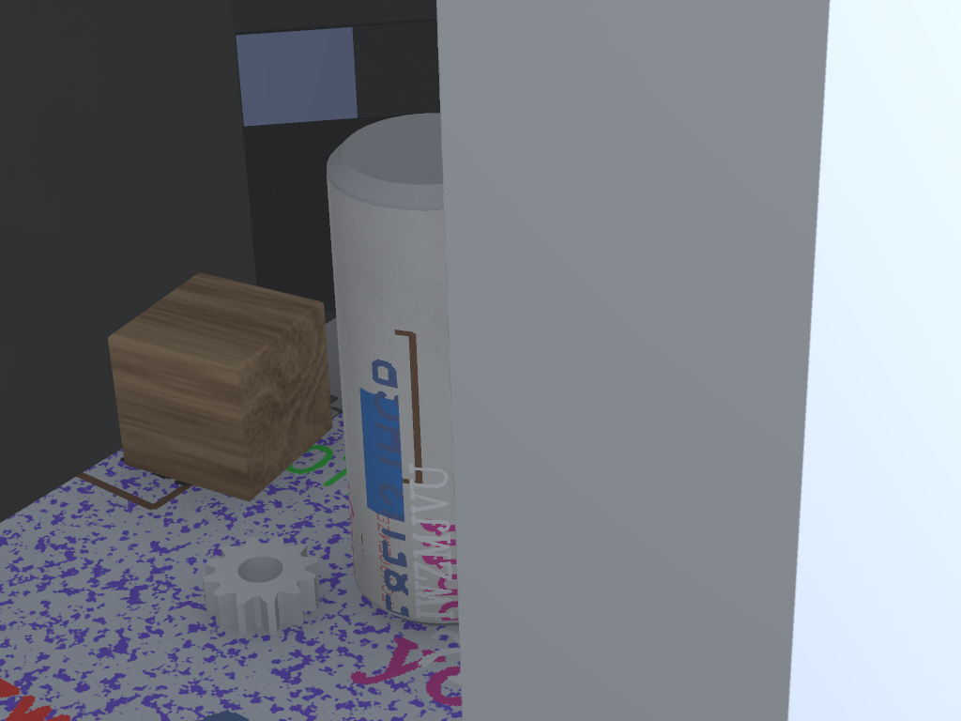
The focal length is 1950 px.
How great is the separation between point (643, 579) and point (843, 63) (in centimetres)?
11.2

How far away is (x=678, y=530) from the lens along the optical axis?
35.7cm

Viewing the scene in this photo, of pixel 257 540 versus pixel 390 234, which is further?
pixel 257 540

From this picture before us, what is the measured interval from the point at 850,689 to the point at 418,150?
196mm

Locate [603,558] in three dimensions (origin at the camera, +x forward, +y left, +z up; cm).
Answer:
(36.8, -2.3, -3.7)

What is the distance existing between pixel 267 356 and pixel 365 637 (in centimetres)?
9.7

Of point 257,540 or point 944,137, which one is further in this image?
point 257,540

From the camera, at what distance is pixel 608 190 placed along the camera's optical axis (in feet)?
1.083

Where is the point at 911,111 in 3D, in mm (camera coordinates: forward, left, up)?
(299, -66, 38)

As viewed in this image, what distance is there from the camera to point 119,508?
1.953 feet

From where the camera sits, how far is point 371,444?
1.689ft

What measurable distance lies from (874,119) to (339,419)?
0.357 m

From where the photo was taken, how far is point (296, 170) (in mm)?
1869

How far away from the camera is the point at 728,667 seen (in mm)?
366

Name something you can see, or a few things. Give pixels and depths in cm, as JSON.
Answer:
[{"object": "gear", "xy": [262, 585], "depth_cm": 54.1}]

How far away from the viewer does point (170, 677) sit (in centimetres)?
52.4

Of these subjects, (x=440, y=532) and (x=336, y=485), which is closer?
(x=440, y=532)

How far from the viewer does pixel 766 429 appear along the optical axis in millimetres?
338
